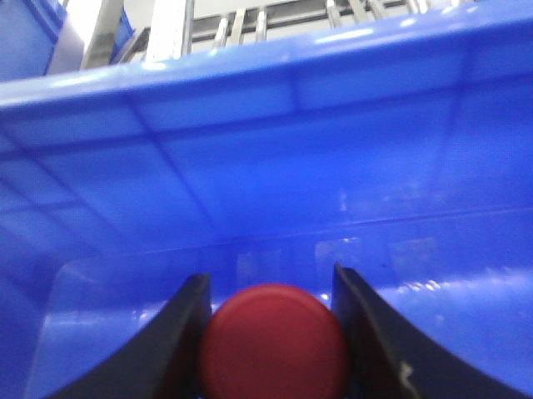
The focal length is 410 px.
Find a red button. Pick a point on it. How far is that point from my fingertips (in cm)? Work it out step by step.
Where the fingertips would meet: pixel (272, 301), depth ~ 11.7 cm
Red button: pixel (275, 344), depth ~ 9.1 cm
Ahead = object depth - fingertip depth = 9.1 - 11.7 = -2.6 cm
Right of the fingertips ~ 0.1 cm
Down from the fingertips ~ 0.2 cm
Straight-line distance = sqrt(ahead**2 + right**2 + down**2) = sqrt((-2.6)**2 + 0.1**2 + 0.2**2) = 2.6 cm
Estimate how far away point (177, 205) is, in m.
0.233
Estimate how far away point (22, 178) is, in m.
0.206
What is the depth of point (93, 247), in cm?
27.2
